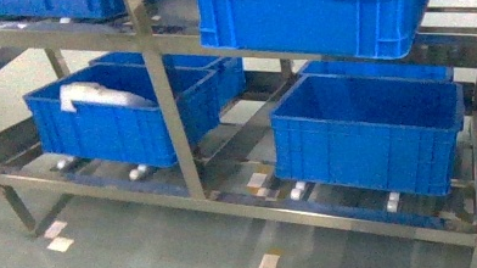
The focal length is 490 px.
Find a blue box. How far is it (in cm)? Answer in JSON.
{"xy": [379, 133], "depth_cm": 106.8}
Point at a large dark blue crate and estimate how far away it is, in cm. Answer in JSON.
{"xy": [102, 132], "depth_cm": 127.7}
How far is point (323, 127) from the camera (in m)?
1.097
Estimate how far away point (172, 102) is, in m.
0.991
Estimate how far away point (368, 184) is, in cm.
115.8
